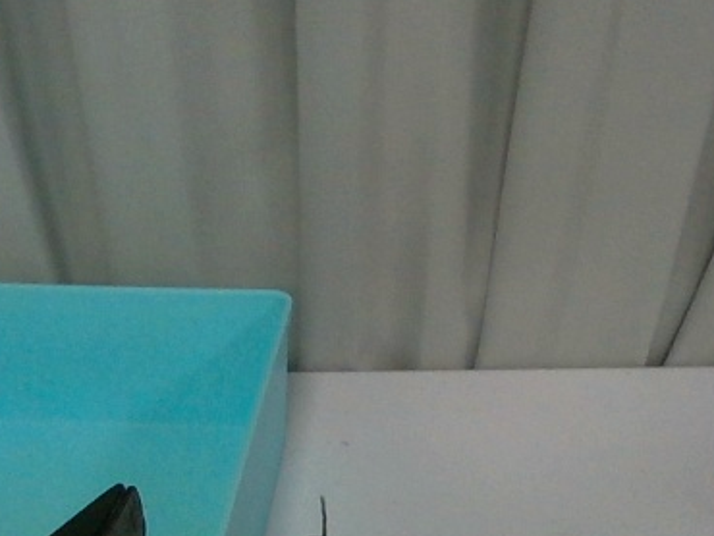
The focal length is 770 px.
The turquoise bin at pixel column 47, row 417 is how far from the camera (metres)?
0.503
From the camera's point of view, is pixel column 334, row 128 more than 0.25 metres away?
yes
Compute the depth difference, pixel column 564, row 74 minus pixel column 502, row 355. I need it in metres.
-0.116
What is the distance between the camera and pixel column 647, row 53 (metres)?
0.430
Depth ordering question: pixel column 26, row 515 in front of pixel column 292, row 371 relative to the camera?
yes
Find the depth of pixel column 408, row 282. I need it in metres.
0.517
